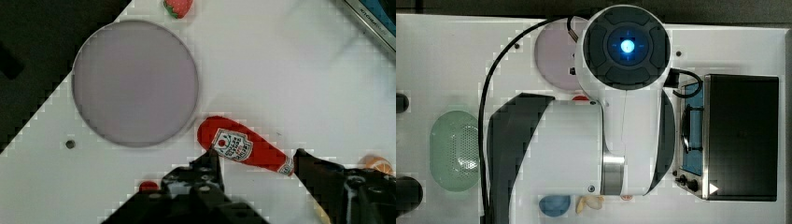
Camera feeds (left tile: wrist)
> i need the depth for the spot at (353, 35)
(in inches)
22.4
> What's the range from the camera to the spot at (282, 197)? (in inches)
22.6
> distance from camera to the spot at (190, 157)? (in inches)
21.9
> What depth does the camera see the spot at (228, 138) at? (in inches)
20.7
> Camera-to-spot at (171, 161) range? (in inches)
22.0
> Find the distance between the spot at (256, 30) and the spot at (353, 35). (in inches)
7.7
